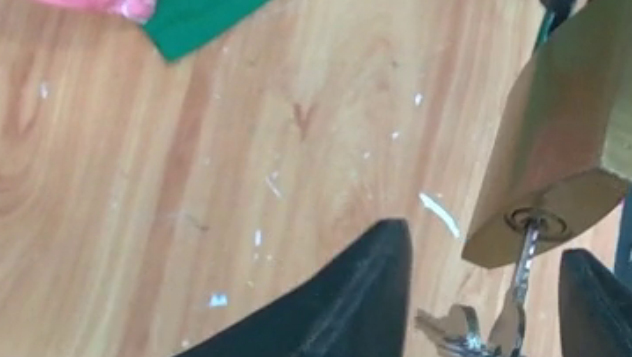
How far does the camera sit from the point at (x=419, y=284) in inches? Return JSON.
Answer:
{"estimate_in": 17.5}
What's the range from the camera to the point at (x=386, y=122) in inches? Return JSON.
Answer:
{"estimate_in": 18.2}
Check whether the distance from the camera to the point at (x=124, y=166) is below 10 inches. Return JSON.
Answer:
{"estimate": false}
